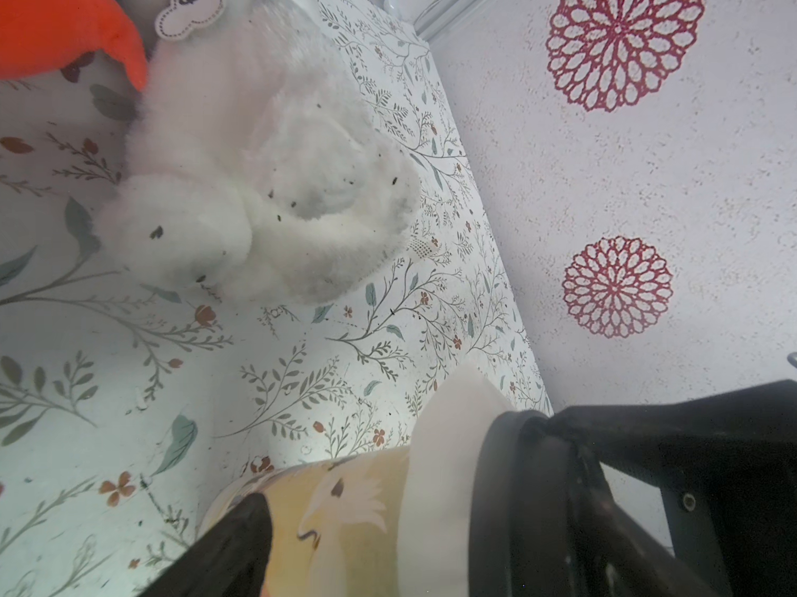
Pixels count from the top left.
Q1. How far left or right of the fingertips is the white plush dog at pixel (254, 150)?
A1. About 6.9 cm to the left.

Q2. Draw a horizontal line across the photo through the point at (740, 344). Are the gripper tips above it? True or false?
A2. False.

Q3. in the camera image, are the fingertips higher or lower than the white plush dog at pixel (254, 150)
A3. The fingertips are lower in the camera image.

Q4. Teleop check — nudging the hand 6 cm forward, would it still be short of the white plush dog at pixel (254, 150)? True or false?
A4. True

